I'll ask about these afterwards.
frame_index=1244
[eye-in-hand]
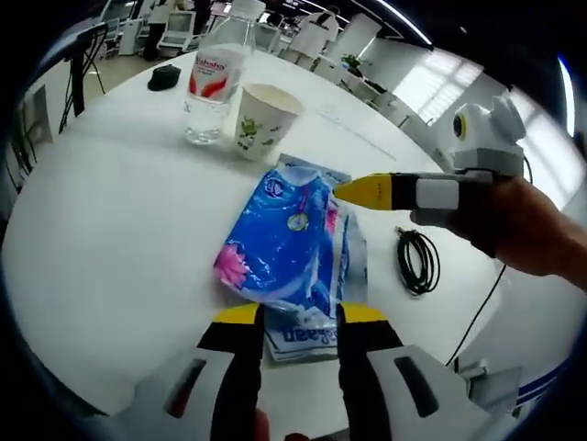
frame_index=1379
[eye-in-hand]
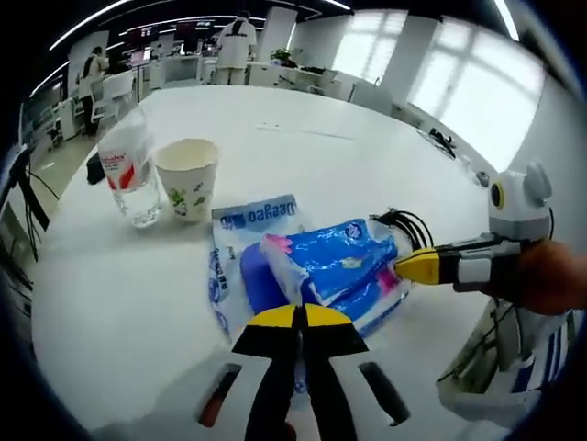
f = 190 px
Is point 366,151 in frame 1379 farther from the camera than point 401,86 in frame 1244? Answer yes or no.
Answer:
no
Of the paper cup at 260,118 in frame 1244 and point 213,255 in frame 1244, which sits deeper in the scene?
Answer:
the paper cup at 260,118 in frame 1244
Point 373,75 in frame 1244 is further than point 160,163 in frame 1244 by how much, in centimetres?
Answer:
419.3 centimetres
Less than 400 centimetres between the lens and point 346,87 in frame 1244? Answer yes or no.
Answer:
yes
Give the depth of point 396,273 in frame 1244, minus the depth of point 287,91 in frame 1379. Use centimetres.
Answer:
-58.9 centimetres
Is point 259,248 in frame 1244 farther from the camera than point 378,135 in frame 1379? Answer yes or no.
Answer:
no
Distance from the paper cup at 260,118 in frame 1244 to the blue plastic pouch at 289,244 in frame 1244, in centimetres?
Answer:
12.7 centimetres
